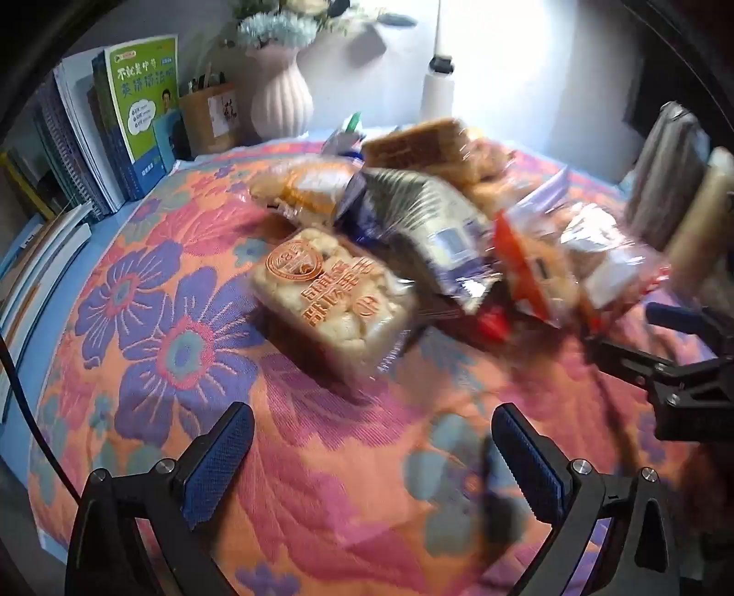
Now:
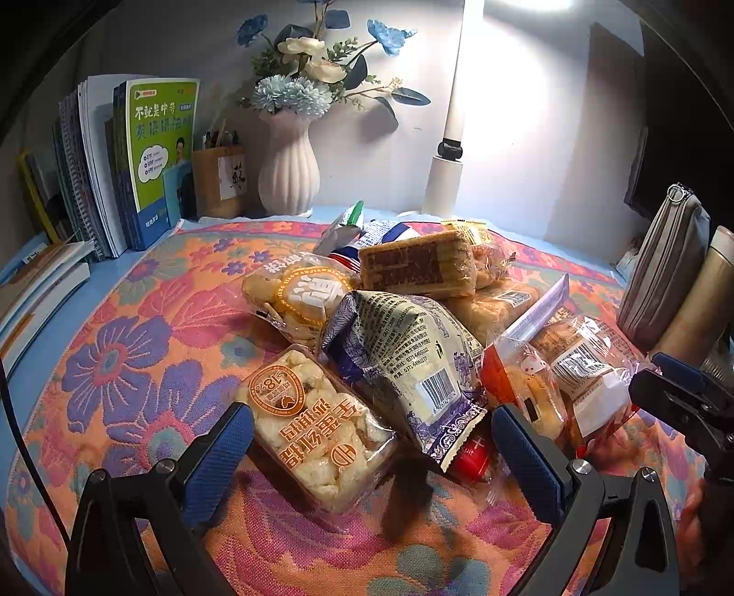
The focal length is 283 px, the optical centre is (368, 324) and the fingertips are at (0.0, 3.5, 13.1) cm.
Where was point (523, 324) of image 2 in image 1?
[528, 203]
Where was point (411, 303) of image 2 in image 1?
[417, 175]
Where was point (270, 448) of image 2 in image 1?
[291, 314]
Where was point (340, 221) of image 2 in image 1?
[339, 129]
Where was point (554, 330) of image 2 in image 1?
[558, 216]
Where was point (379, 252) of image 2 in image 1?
[382, 142]
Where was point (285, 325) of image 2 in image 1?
[296, 213]
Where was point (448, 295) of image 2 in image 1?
[453, 179]
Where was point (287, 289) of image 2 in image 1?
[296, 182]
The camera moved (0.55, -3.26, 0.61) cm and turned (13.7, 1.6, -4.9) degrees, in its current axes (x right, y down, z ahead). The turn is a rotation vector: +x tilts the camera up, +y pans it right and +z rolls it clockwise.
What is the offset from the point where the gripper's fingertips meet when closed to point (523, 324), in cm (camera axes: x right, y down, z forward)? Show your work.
In image 1: (528, 203)
Lens distortion: too large to triangulate
Depth by eye ≈ 17.1 cm
Right of the camera ≈ 10.5 cm
Down from the camera ≈ 0.0 cm
From the fingertips = (right, down, depth) - fingertips = (10.5, 0.0, 17.1) - (0.0, 3.5, 13.1) = (10.5, -3.5, 4.0) cm
If I closed now, would that point be between the fingertips? no
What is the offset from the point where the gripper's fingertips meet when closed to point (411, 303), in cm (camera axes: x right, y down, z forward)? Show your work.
In image 1: (417, 175)
Lens distortion: too large to triangulate
Depth by eye ≈ 14.6 cm
Right of the camera = (x - centre x) * depth / focal length = (411 - 368) * 14.6 / 283 = 2.2 cm
Down from the camera = (y - centre y) * depth / focal length = (303 - 324) * 14.6 / 283 = -1.1 cm
From the fingertips = (right, down, depth) - fingertips = (2.2, -1.1, 14.6) - (0.0, 3.5, 13.1) = (2.2, -4.6, 1.5) cm
If I closed now, would that point be between the fingertips? no
